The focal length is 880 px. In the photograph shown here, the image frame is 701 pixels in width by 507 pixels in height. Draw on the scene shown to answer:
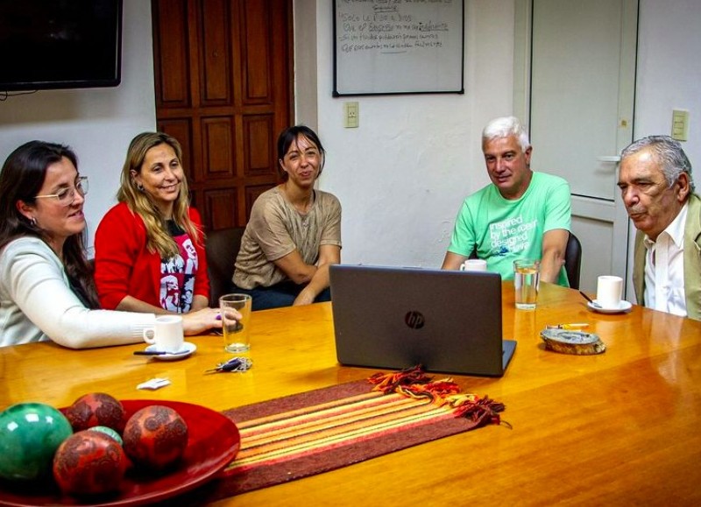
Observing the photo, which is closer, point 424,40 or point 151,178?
point 151,178

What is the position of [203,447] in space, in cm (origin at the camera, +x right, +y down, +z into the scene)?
(-24, 32, 147)

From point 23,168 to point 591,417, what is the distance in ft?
5.21

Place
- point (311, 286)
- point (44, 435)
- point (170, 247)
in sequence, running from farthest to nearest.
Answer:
point (311, 286) > point (170, 247) > point (44, 435)

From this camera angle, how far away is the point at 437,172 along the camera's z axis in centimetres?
482

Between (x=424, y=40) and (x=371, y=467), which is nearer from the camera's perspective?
(x=371, y=467)

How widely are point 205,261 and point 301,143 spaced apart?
2.25 ft

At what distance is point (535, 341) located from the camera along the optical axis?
7.16ft

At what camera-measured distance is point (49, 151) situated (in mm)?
2406

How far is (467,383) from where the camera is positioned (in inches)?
74.2

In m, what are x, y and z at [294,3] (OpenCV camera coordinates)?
(-0.28, -1.25, 4.39)

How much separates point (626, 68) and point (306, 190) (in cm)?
168

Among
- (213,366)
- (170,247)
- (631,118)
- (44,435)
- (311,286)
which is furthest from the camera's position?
(631,118)

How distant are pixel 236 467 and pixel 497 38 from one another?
3733 mm

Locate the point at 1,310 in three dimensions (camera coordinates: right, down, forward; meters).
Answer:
(-0.91, 0.15, 2.29)

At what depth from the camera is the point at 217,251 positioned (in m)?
3.40

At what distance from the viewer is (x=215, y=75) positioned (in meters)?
4.27

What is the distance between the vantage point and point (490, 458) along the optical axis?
5.02 ft

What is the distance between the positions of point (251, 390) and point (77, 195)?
0.90m

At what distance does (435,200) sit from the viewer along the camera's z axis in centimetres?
484

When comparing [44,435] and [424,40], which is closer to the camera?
[44,435]

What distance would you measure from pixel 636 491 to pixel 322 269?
2132 mm

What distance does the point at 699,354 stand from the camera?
6.76ft
